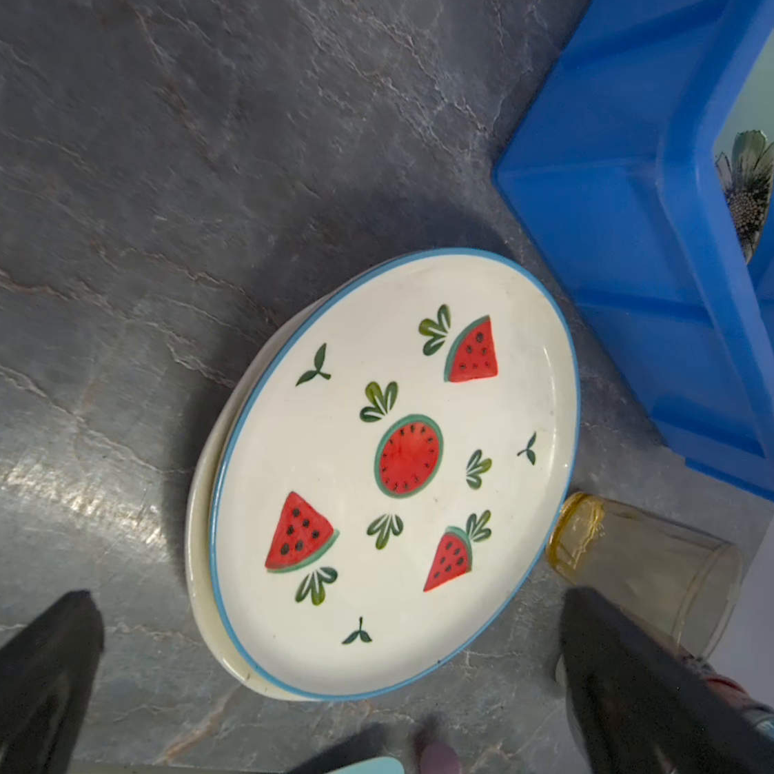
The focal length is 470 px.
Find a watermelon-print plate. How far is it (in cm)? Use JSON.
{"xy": [391, 480], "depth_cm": 22.8}
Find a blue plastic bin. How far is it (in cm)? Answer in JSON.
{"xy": [750, 353], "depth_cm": 21.8}
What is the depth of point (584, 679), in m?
0.086
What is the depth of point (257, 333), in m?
0.197
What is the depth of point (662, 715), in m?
0.067
